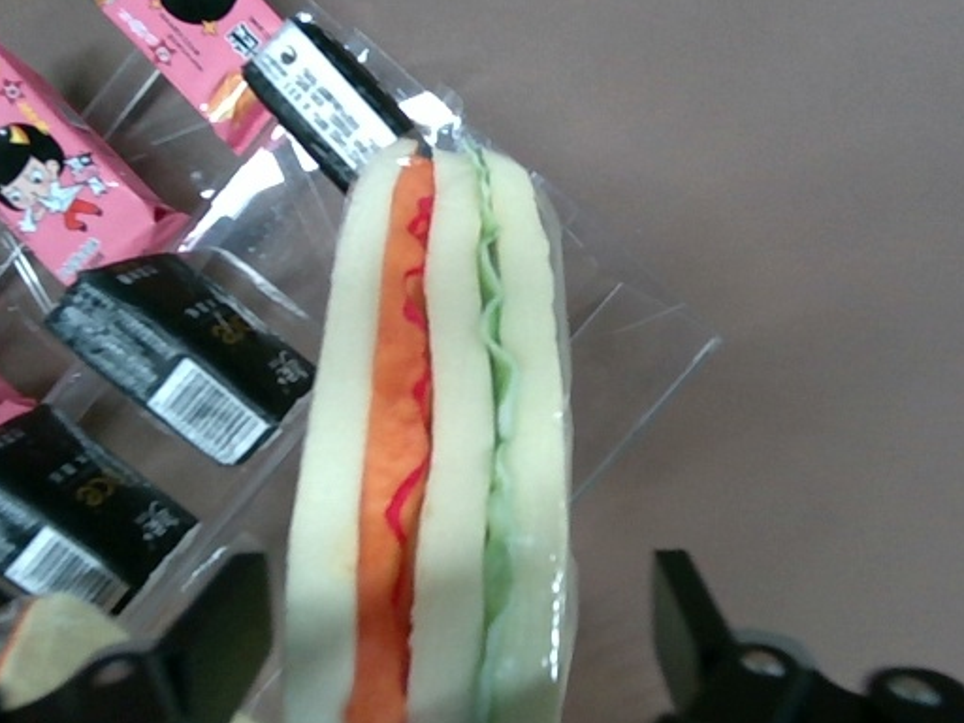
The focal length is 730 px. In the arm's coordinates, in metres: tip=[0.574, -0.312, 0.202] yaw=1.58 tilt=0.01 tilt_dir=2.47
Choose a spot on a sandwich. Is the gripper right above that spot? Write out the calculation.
Sandwich: at (432, 592)
Going straight down, the gripper lands at: (467, 564)
Error right in the picture ≈ -0.005 m
Error up in the picture ≈ 0.008 m, ignoring height (the point only appears below the landing spot because of the viewpoint)
Picture right, in the arm's axes = (cos(yaw), sin(yaw)) = (cos(1.58), sin(1.58)) = (-0.009, 1.000)
Picture up, in the arm's axes = (-sin(yaw), cos(yaw)) = (-1.000, -0.009)
Move = error right × picture right + error up × picture up = -0.005 × (-0.009, 1.000) + 0.008 × (-1.000, -0.009) = (-0.008, -0.005) m
New position = tip + move = (0.574, -0.312) + (-0.008, -0.005) = (0.566, -0.317) m
Length of the move = √((-0.008)² + (-0.005)²) = 0.009 m
Lined up (within 0.02 m)? 0.009 < 0.02, so yes
